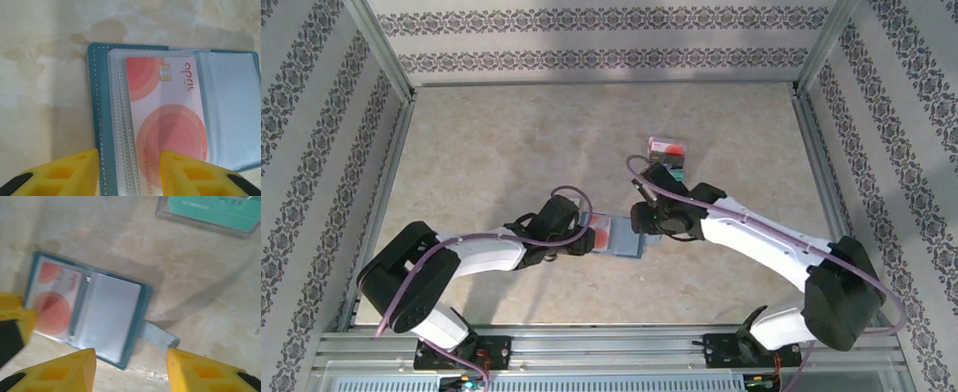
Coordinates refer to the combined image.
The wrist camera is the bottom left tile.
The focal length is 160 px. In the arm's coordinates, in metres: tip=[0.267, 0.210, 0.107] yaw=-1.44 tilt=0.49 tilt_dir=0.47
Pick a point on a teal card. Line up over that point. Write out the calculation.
Teal card: pixel (212, 208)
Spot straight below the gripper: (145, 326)
Offset right in the picture ≈ 0.069 m
Offset up in the picture ≈ 0.122 m
Picture right, in the arm's axes = (cos(yaw), sin(yaw)) = (cos(-1.44), sin(-1.44)) = (0.130, -0.991)
Picture up, in the arm's axes = (-sin(yaw), cos(yaw)) = (0.991, 0.130)
Move = offset right · picture right + offset up · picture up = 0.069 · (0.130, -0.991) + 0.122 · (0.991, 0.130) = (0.130, -0.053) m
Goal = tip + move = (0.267, 0.210) + (0.130, -0.053) = (0.397, 0.157) m
Distance to move = √(0.130² + (-0.053)²) = 0.140 m
Lined up before moving (within 0.02 m)? 0.140 ≥ 0.02, so no
